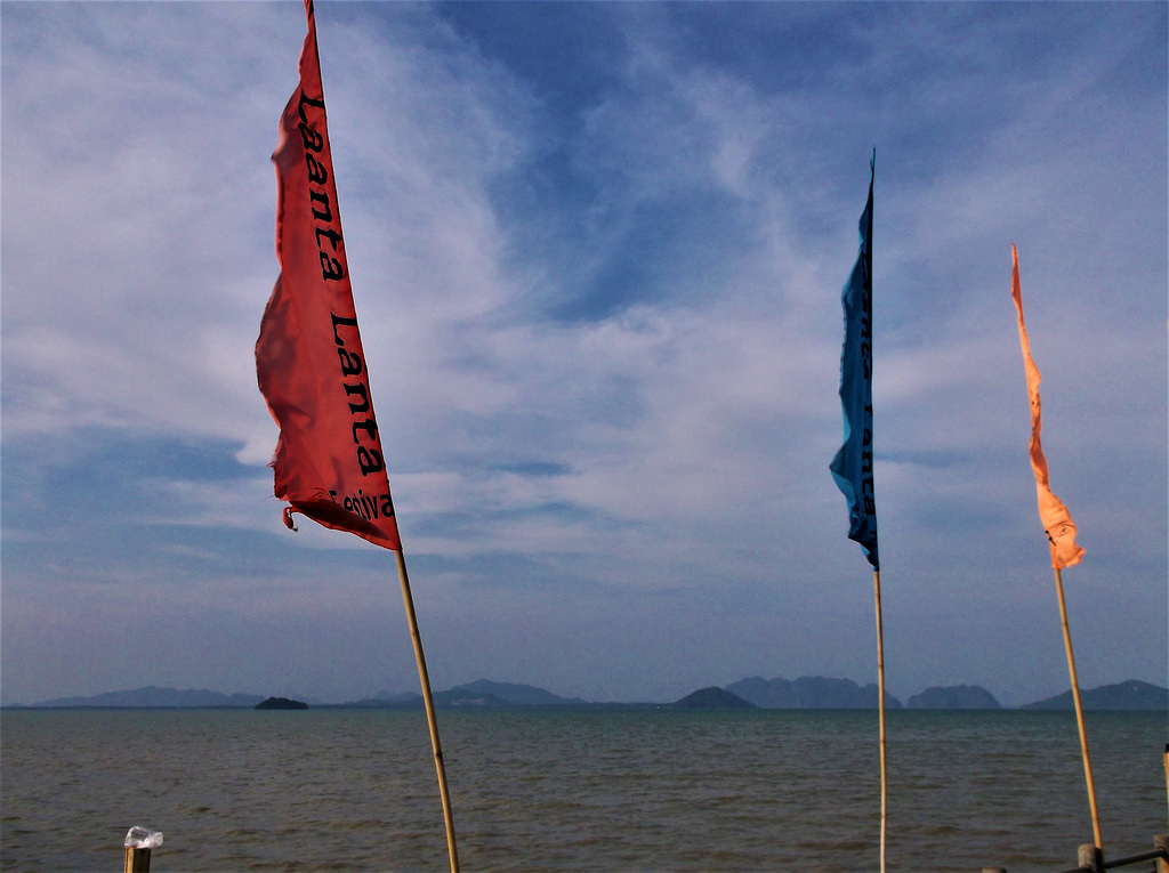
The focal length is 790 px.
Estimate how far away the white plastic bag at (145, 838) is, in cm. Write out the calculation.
Opposite edges: (125, 836), (163, 839)
Real size ≈ 23.5 cm
Size in pixels = sqrt((163 - 125)^2 + (839 - 836)^2) = 38 px
Depth = focal length * real size / size in pixels = 790 * 23.5 / 38 = 488.6 cm
